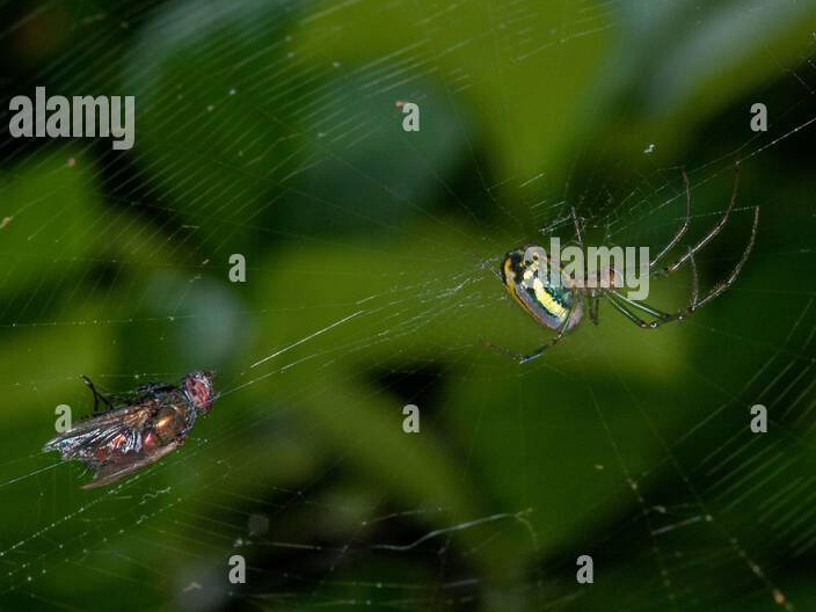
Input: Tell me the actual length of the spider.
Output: ~0.015 metres
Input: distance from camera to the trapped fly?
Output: ~0.072 metres
